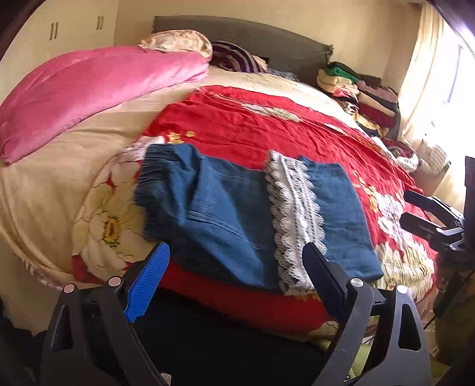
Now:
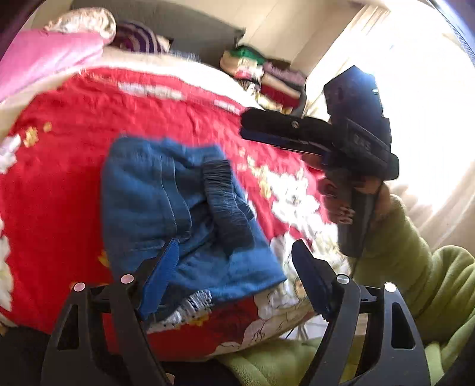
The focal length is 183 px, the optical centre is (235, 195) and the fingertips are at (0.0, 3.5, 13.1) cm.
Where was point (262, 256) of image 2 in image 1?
[368, 255]
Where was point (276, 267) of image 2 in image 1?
[377, 265]
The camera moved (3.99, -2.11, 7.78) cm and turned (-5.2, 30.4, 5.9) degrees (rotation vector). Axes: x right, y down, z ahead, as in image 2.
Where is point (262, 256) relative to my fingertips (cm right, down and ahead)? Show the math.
In image 1: (368, 255)
Lens distortion: too large to triangulate
Depth ≈ 20.9 cm
Right of the camera ≈ 3.2 cm
Down from the camera ≈ 7.2 cm
From the fingertips = (right, down, depth) - fingertips = (3.2, 7.2, 20.9) - (0.0, 3.5, 13.1) = (3.2, 3.7, 7.8) cm
Between the fingers? no
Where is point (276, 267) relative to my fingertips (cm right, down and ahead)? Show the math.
In image 1: (377, 265)
Lens distortion: too large to triangulate
Depth ≈ 20.2 cm
Right of the camera ≈ 4.9 cm
Down from the camera ≈ 8.5 cm
From the fingertips = (right, down, depth) - fingertips = (4.9, 8.5, 20.2) - (0.0, 3.5, 13.1) = (4.9, 5.0, 7.1) cm
Between the fingers? no
